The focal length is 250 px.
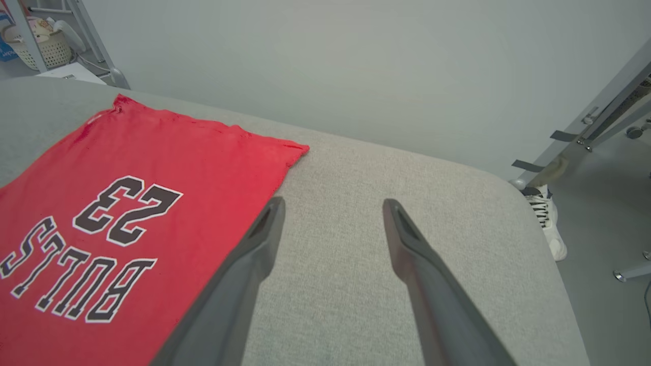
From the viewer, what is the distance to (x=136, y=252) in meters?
0.24

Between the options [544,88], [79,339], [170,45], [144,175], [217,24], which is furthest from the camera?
[170,45]

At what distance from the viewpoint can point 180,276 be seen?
23.6cm

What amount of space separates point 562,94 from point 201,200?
58.0 cm

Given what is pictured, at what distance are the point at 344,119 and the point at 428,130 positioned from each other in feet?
0.60

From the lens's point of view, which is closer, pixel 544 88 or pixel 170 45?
pixel 544 88

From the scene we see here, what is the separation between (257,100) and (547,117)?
0.60 meters

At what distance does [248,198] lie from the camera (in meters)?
0.30

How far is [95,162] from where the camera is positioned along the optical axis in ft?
1.02

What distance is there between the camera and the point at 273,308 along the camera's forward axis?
0.758ft

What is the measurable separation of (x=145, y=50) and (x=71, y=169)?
1.498ft

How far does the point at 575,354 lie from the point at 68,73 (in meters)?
1.33

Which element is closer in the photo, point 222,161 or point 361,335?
point 361,335

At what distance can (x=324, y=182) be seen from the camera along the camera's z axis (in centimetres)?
33.4

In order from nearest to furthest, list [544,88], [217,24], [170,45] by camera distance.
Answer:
1. [544,88]
2. [217,24]
3. [170,45]

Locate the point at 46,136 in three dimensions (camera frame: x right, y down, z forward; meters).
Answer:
(-0.390, -0.065, 0.336)

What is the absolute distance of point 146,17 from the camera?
1.768 ft

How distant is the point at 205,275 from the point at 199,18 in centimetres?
52.0

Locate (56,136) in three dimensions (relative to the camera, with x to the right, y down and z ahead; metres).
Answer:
(-0.375, -0.064, 0.336)

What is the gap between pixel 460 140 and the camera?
52.1cm

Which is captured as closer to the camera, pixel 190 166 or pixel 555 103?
pixel 190 166

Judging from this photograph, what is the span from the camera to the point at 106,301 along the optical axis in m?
0.21

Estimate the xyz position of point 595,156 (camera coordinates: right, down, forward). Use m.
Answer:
(1.322, -0.125, 1.159)
